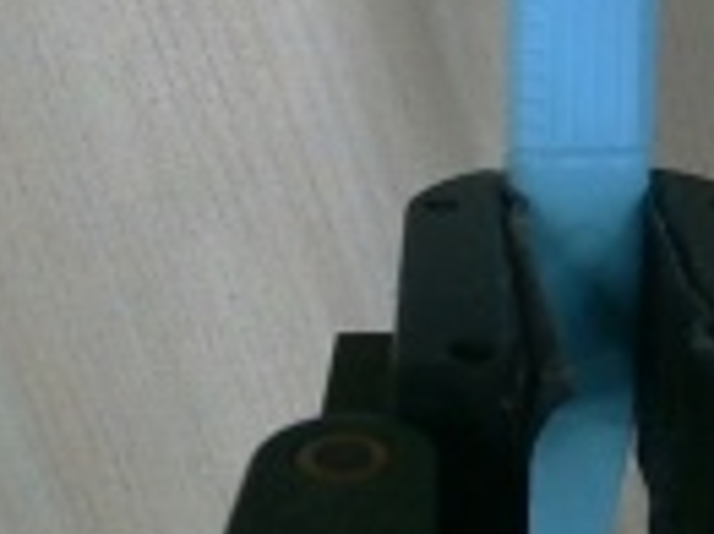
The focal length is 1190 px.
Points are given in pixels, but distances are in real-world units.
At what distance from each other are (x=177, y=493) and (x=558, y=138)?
0.09 metres

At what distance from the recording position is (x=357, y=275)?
14.3 centimetres

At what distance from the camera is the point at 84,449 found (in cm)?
15.3

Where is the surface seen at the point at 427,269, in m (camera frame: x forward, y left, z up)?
(0.081, -0.005, 0.000)

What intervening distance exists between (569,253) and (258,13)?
62 millimetres

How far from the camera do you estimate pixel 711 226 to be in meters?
0.08

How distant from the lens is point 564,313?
0.09 meters

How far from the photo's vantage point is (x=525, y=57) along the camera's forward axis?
0.08 m

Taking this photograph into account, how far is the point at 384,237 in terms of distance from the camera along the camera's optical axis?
0.465ft

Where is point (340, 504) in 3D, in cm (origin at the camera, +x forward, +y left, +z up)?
(6.5, 0.1, -1.3)

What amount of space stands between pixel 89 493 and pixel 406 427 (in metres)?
0.10

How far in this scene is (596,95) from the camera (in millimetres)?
83

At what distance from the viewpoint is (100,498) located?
155 millimetres

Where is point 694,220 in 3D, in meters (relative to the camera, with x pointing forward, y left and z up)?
(0.084, -0.025, 0.003)

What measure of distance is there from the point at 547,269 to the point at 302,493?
0.101 feet

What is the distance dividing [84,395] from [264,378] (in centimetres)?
2.2

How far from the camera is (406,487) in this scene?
0.07 meters
